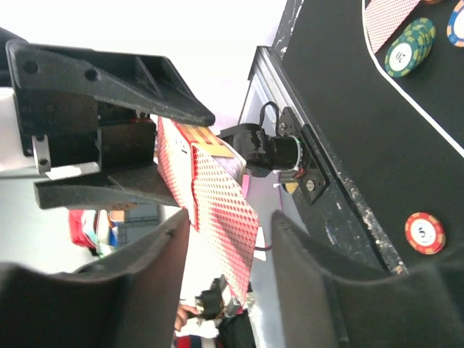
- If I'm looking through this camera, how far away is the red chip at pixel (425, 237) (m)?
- I'd estimate 0.28 metres.
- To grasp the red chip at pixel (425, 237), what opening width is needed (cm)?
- Probably around 4 centimetres.
